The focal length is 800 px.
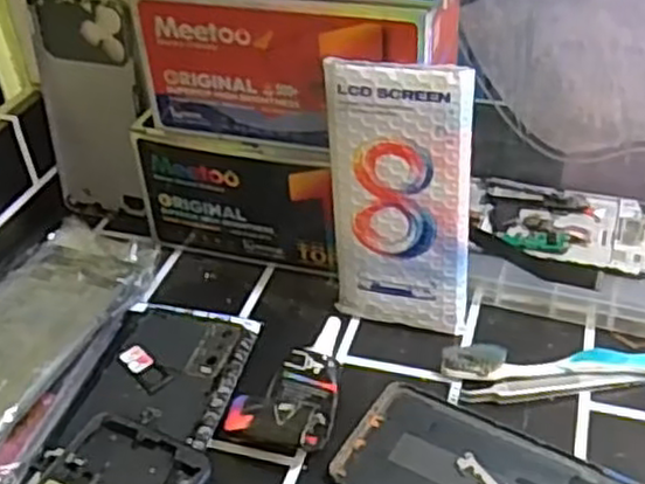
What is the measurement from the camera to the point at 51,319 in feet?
1.578

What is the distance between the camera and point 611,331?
48.0 centimetres

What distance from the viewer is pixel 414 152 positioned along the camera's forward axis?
43.3 cm

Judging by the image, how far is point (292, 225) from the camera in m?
0.518

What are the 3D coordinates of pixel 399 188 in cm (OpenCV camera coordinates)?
(4.3, -3.1, 44.6)

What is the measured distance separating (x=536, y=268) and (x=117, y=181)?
31.1cm

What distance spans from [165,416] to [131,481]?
41 mm

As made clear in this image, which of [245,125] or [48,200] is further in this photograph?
[48,200]

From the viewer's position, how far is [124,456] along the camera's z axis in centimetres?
42.8

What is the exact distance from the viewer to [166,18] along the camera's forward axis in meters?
0.457

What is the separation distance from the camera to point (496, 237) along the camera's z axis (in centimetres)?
50.8

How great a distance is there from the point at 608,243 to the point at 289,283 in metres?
0.207

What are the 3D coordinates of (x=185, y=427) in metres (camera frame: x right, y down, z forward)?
(-0.074, 0.099, 0.441)

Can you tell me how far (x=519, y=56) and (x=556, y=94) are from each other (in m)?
0.035

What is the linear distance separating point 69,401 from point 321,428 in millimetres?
142

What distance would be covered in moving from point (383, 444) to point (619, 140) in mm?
251

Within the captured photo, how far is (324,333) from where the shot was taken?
46.8 centimetres

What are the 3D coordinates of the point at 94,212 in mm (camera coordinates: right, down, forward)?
(-175, -24, 620)

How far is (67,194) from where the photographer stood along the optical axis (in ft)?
2.002
